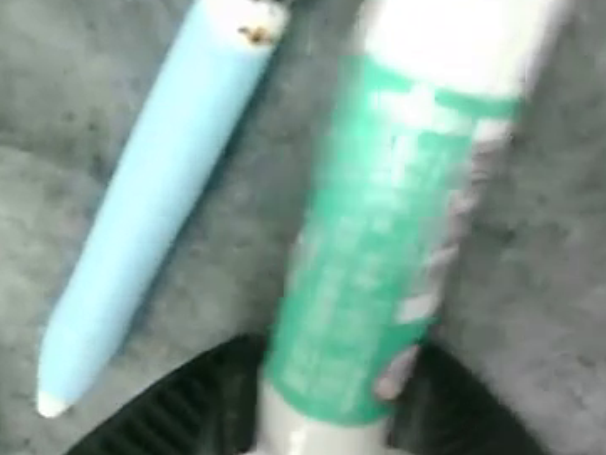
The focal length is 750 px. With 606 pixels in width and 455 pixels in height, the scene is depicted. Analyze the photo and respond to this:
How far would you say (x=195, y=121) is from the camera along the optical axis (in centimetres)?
9.3

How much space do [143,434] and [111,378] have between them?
2.3 centimetres

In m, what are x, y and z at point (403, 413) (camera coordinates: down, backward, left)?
(0.027, -0.109, -0.015)

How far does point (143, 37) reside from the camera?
0.096m

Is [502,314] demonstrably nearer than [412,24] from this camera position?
No

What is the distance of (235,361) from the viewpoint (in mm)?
111

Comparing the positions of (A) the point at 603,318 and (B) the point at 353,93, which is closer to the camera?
(B) the point at 353,93

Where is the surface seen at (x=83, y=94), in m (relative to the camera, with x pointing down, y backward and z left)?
(-0.017, -0.100, 0.029)

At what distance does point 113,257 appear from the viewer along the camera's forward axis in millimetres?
102

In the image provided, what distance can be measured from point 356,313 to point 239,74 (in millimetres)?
33

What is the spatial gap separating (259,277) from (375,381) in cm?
2.3

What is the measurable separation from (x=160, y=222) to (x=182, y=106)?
0.016 metres

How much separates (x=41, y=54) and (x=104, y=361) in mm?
46

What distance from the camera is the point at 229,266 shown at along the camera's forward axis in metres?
0.111

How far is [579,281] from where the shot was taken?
0.109m

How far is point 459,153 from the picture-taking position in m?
0.086

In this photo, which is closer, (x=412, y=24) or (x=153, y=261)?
(x=412, y=24)

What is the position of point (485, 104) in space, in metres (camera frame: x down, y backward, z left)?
(-0.014, -0.083, -0.020)

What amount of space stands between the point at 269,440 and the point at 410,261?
0.037m

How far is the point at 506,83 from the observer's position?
0.083 metres

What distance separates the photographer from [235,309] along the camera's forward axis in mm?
115
